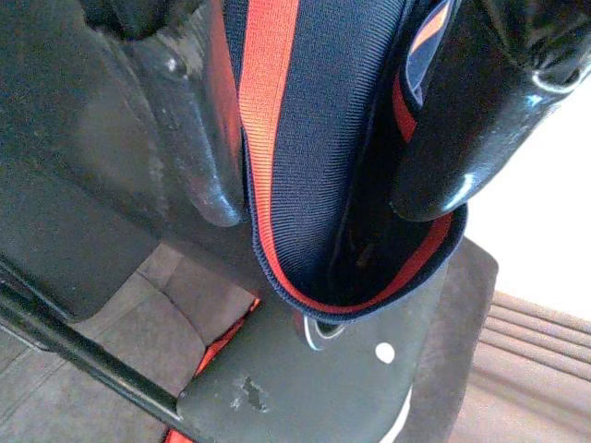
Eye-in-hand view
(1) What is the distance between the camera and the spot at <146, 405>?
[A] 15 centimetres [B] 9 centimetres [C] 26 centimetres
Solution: [C] 26 centimetres
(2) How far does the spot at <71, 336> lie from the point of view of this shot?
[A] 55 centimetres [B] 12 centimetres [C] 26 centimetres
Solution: [C] 26 centimetres
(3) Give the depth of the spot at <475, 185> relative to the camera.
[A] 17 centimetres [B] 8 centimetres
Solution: [B] 8 centimetres
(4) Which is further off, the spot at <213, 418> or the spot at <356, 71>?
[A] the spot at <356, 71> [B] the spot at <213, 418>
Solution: [B] the spot at <213, 418>
